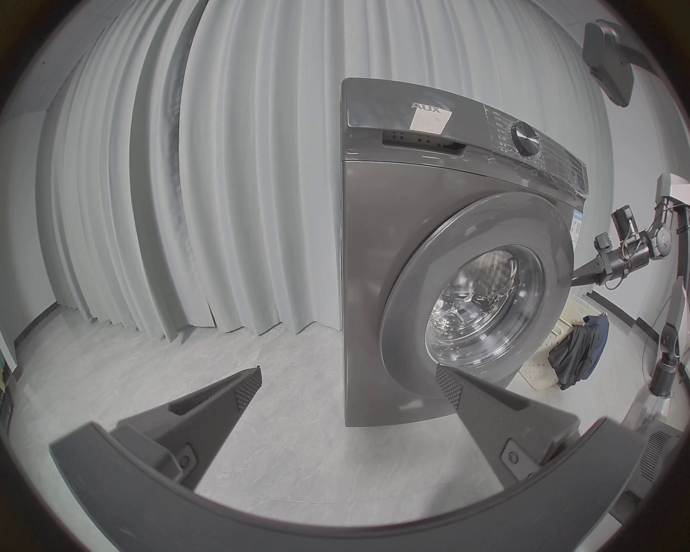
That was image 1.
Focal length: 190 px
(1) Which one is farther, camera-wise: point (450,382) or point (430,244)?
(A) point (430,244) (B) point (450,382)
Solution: (A) point (430,244)
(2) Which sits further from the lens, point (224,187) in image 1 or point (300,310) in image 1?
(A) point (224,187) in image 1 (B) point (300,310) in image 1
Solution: (B) point (300,310) in image 1
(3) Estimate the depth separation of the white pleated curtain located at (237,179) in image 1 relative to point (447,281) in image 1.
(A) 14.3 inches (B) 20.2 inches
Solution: (A) 14.3 inches
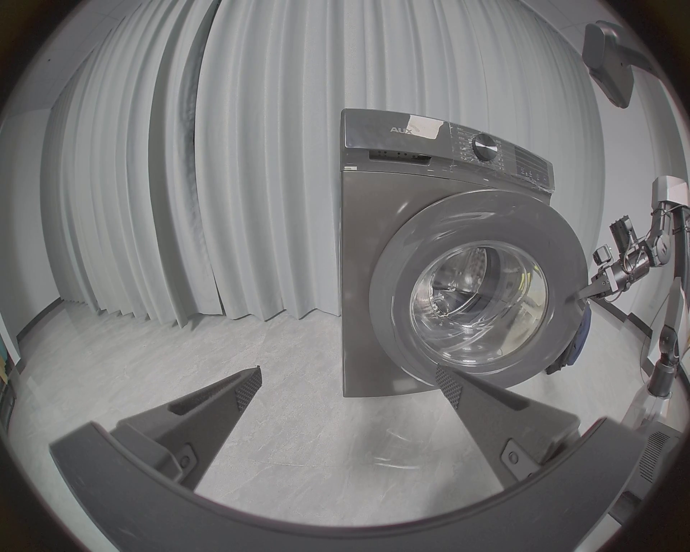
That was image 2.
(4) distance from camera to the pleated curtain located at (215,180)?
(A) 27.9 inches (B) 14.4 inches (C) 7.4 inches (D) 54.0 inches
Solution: (A) 27.9 inches
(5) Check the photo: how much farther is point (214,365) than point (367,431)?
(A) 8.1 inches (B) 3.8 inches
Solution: (A) 8.1 inches
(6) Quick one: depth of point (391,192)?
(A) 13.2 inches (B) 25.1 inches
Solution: (A) 13.2 inches
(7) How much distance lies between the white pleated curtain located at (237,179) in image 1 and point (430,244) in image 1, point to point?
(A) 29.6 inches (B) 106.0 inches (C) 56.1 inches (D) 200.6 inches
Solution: (A) 29.6 inches
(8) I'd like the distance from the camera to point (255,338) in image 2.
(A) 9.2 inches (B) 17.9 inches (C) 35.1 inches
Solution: (C) 35.1 inches
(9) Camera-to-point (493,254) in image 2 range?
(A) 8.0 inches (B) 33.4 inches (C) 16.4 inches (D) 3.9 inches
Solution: (C) 16.4 inches
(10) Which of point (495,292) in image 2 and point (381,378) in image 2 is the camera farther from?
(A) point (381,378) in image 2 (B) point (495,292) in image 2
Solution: (A) point (381,378) in image 2
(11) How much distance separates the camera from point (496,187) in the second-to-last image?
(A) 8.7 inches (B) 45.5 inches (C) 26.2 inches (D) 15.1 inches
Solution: (A) 8.7 inches
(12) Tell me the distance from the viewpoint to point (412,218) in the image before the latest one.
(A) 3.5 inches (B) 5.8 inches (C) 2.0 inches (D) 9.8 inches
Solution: (D) 9.8 inches
